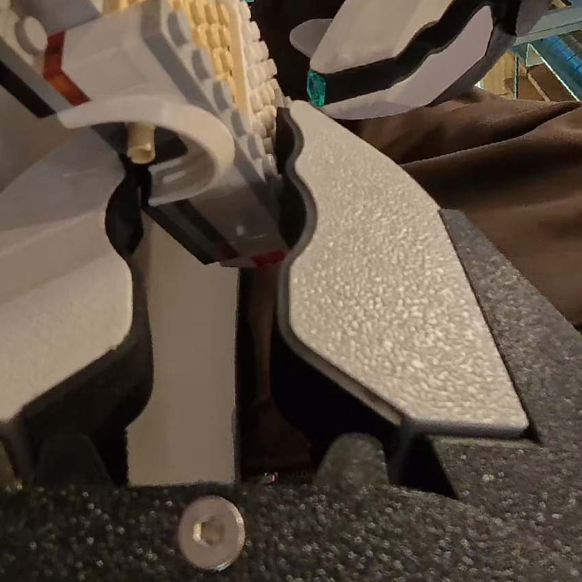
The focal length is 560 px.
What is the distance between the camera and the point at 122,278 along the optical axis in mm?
80

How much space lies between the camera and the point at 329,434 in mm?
80

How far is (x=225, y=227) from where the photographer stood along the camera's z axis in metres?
0.12

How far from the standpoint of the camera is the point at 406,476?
75mm

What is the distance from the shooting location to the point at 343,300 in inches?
3.22

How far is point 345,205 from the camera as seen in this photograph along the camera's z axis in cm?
9.6

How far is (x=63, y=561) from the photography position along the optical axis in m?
0.05

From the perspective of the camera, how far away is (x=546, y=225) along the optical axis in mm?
372
